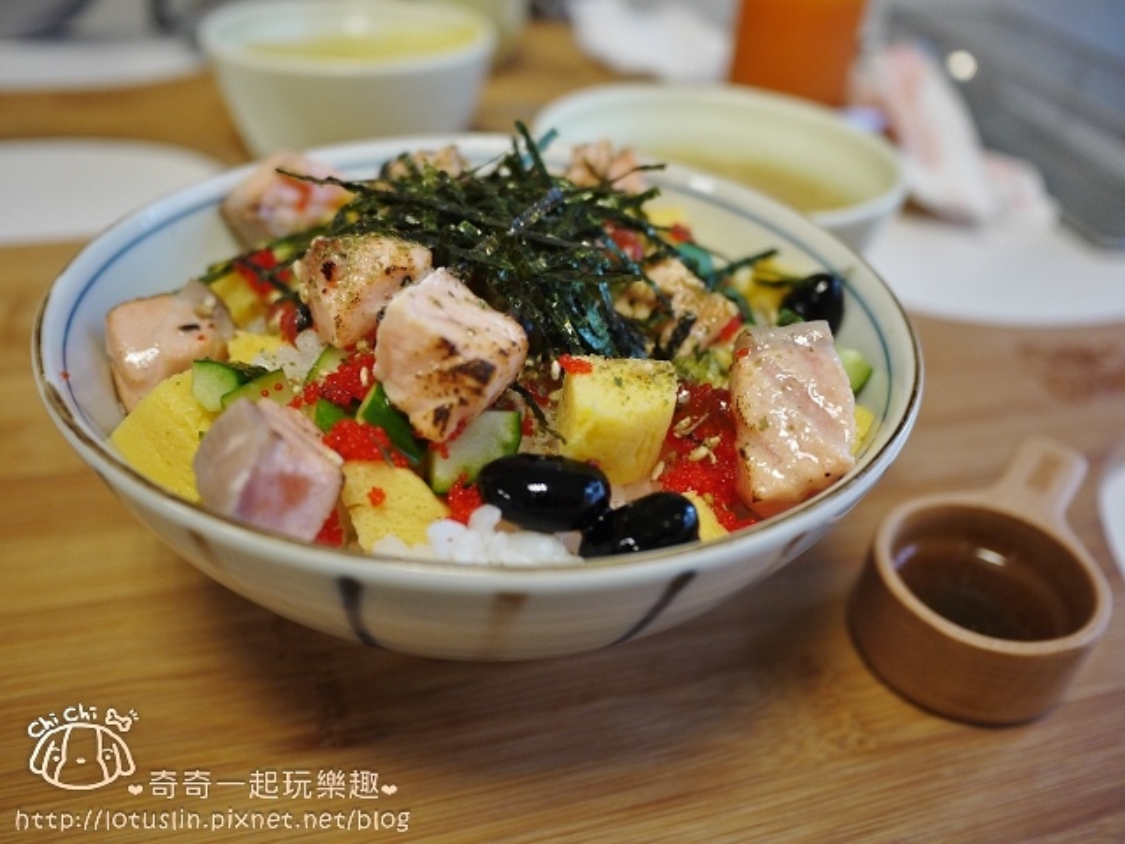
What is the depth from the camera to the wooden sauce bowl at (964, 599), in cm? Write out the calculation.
Opposite edges: (1031, 439), (1031, 720)
Physical size across the view ≈ 7.2 cm
Size in pixels = 720 − 439 = 281 px
Focal length ≈ 910 px
Distance = focal length × physical size / size in pixels = 910 × 7.2 / 281 = 23.3 cm
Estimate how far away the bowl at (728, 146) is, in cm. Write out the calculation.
Opposite edges: (568, 94), (899, 209)
Physical size across the view ≈ 12.7 cm
Size in pixels = √((899 − 568)² + (209 − 94)²) = 350 px
Distance = focal length × physical size / size in pixels = 910 × 12.7 / 350 = 33.0 cm
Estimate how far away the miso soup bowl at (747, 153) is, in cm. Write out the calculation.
Opposite edges: (568, 94), (899, 209)
Physical size across the view ≈ 12.7 cm
Size in pixels = √((899 − 568)² + (209 − 94)²) = 350 px
Distance = focal length × physical size / size in pixels = 910 × 12.7 / 350 = 33.0 cm
